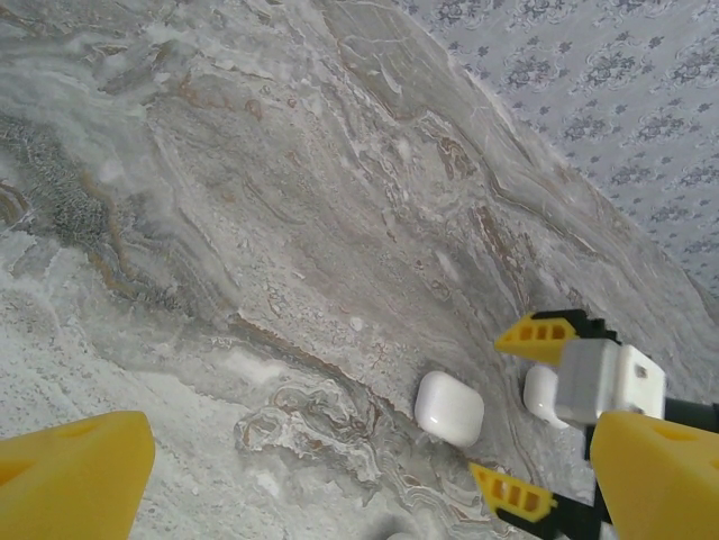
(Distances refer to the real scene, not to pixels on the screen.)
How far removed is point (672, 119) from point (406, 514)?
0.543 metres

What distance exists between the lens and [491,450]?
1.169ft

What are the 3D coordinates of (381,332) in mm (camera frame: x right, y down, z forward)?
(12, 45, 323)

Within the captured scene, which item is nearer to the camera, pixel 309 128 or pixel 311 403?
pixel 311 403

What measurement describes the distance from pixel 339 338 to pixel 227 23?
24.1 centimetres

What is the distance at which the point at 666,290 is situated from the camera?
0.668 metres

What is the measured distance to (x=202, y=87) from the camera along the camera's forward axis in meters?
0.292

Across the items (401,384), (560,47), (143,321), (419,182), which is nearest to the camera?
(143,321)

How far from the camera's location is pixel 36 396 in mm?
198

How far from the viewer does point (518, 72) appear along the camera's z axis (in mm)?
514

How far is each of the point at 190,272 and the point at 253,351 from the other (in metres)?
0.059

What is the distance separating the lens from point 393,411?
1.019 feet

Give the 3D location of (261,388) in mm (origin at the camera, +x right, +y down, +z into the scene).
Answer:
(-61, 69, 260)

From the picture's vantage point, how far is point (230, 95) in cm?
30.3

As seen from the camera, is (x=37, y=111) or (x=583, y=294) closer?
(x=37, y=111)

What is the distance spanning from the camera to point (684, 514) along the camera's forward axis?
0.068m

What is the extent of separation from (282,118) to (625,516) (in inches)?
12.16

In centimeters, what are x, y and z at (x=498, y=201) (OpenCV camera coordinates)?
(14.0, -7.2, 46.1)

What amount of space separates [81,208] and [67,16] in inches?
4.68

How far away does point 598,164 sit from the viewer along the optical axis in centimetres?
61.2

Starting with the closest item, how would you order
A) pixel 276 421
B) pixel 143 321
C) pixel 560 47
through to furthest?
pixel 143 321
pixel 276 421
pixel 560 47

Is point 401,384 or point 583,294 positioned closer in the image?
point 401,384

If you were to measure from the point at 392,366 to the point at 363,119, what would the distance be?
0.674ft
